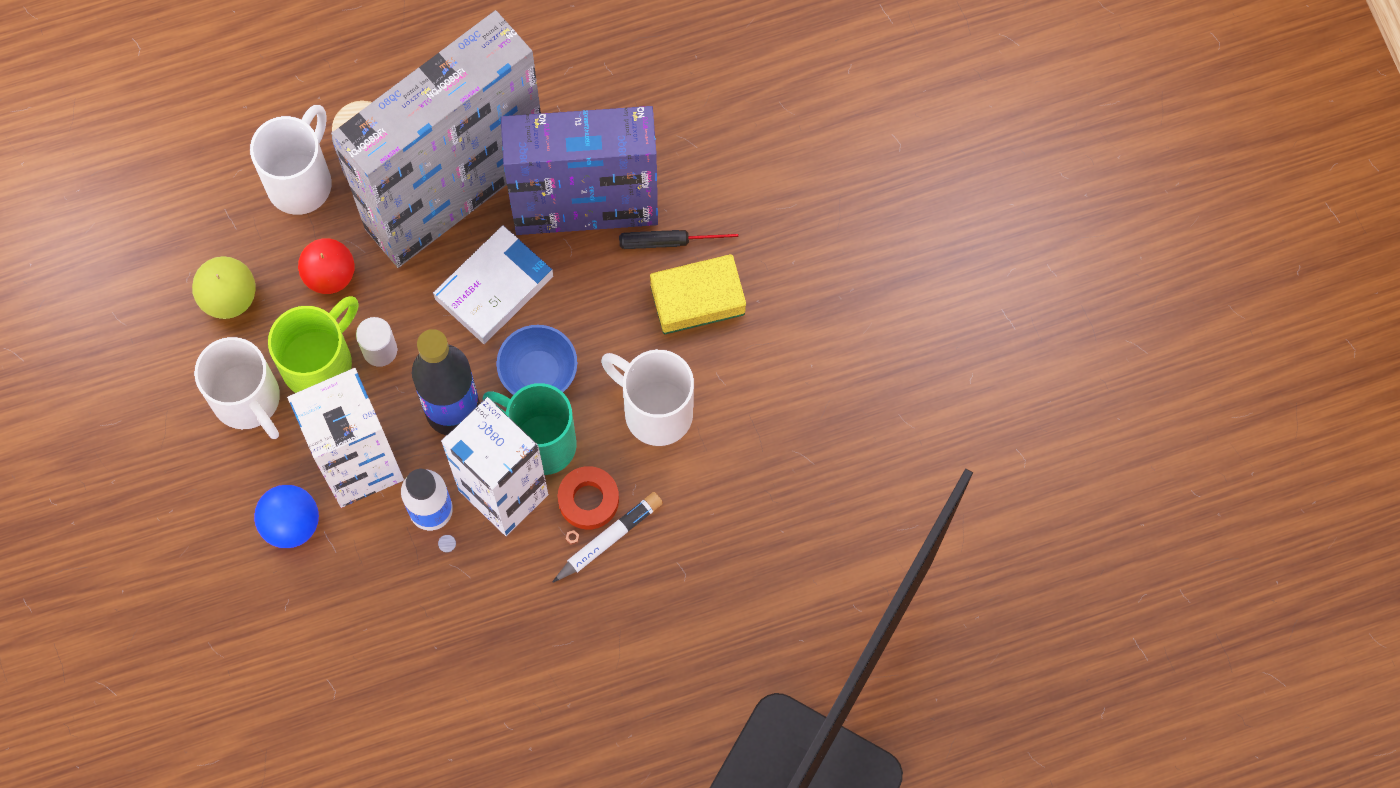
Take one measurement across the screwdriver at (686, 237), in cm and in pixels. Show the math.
Physical size: about 13.0 cm
Opposite edges: (619, 241), (737, 235)
Apparent size = sqrt((737 - 619)^2 + (241 - 235)^2) = 118 px
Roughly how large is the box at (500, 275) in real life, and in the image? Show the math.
Physical size: about 11.0 cm
Opposite edges: (458, 319), (528, 248)
Apparent size = sqrt((528 - 458)^2 + (319 - 248)^2) = 100 px
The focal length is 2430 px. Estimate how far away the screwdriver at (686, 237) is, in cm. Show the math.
Depth = focal length * physical size / apparent size = 2430 * 13.0 / 118 = 267.7 cm
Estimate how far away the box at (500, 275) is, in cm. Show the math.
Depth = focal length * physical size / apparent size = 2430 * 11.0 / 100 = 267.3 cm
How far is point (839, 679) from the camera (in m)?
2.547
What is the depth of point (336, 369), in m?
2.581
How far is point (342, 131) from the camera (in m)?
2.423
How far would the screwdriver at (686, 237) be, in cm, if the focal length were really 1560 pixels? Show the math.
Depth = focal length * physical size / apparent size = 1560 * 13.0 / 118 = 171.9 cm
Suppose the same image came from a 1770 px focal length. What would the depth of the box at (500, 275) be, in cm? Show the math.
Depth = focal length * physical size / apparent size = 1770 * 11.0 / 100 = 194.7 cm
